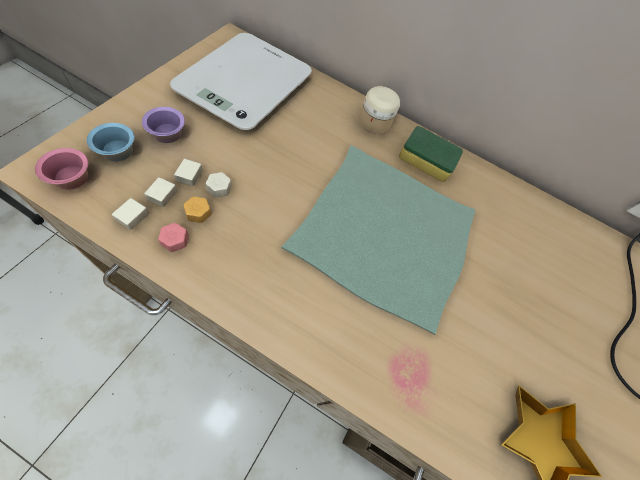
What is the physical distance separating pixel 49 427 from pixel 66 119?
1.07 m

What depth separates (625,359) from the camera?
0.48 meters

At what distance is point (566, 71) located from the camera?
47.6 cm

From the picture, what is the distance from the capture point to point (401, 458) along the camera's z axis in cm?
48.3

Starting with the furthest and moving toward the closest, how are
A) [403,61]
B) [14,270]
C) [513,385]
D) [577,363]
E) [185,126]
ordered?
[14,270]
[403,61]
[185,126]
[577,363]
[513,385]

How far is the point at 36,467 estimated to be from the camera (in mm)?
781

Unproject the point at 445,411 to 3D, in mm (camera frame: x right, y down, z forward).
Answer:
(154, 210, 403)

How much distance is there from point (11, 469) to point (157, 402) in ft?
1.07

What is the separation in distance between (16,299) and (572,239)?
4.490 ft

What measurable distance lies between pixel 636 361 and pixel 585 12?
1.600 feet

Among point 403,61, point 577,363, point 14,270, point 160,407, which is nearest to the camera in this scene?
point 577,363

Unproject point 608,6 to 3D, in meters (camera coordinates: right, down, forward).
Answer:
(0.357, -0.289, 0.407)

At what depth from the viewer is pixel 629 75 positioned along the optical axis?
0.44 metres

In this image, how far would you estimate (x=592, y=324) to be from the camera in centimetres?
49.6

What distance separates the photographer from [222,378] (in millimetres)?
934

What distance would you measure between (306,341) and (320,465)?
2.173ft

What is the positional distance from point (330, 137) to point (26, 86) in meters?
1.44

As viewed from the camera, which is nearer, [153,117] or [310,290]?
[310,290]

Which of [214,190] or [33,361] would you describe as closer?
[214,190]

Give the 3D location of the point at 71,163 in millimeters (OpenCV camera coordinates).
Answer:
(-354, -109, 468)

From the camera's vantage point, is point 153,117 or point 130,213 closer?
point 130,213

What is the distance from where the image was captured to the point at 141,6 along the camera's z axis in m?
0.81

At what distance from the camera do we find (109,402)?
86.4 centimetres
